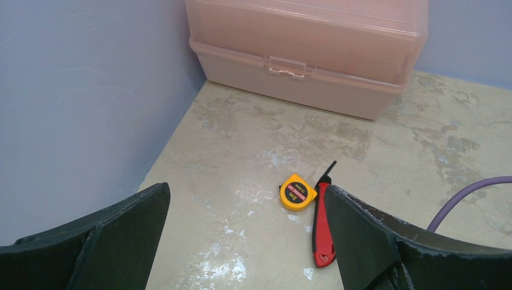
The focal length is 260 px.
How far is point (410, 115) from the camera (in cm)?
56.1
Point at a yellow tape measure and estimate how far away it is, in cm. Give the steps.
Pixel: (297, 194)
Opposite edges: (284, 183), (307, 206)
Size in pixels = √((307 − 284)² + (206 − 183)²) = 33 px
True size ≈ 5.5 cm
Distance = focal length × true size ÷ size in pixels = 260 × 5.5 ÷ 33 = 43.3 cm
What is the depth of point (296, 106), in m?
0.58
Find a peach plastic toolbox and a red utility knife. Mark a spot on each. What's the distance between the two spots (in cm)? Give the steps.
Peach plastic toolbox: at (319, 54), depth ≈ 45.2 cm
Red utility knife: at (324, 255), depth ≈ 40.5 cm
Gap in the image plane ≈ 33.0 cm
Depth gap = 45.2 − 40.5 = 4.7 cm
Distance = √(gap in the image plane² + depth gap²) = √(33.0² + 4.7²) = 33.3 cm
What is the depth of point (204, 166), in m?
0.51
